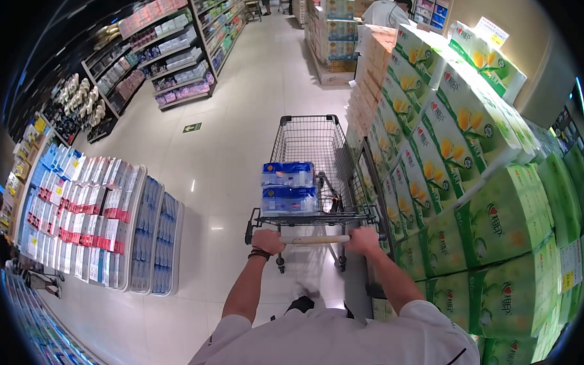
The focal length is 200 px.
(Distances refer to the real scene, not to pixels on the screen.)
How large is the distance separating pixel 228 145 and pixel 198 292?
62.84 inches

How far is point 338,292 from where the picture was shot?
1.361 m

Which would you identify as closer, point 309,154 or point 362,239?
point 362,239

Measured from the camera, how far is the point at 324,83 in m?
2.579

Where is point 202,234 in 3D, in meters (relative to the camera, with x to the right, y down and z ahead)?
(-0.829, 0.476, 1.674)

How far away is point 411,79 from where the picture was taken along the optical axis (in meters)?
0.614

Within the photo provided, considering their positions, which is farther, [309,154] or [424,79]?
[309,154]

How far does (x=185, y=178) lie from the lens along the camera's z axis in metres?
1.971

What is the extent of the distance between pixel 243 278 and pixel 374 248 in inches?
16.29

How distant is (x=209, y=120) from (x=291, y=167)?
6.858 ft

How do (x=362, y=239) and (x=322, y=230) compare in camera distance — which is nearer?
(x=362, y=239)

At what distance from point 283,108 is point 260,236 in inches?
84.97

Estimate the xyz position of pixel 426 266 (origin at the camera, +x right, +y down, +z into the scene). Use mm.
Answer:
(530, 319, 599)

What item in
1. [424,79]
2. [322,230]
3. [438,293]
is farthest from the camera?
[322,230]

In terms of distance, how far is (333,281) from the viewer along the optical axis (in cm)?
139.9

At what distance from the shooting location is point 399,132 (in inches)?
31.17

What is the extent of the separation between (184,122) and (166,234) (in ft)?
5.476

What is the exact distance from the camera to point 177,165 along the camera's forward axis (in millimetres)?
2054

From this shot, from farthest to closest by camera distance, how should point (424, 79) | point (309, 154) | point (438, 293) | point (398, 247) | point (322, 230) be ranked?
point (322, 230) > point (309, 154) > point (398, 247) > point (424, 79) > point (438, 293)

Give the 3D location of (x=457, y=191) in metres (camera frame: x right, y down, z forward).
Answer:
(0.500, 0.019, 0.448)

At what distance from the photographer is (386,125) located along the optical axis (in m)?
0.913

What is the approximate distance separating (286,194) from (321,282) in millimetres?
1021

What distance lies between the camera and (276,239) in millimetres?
633
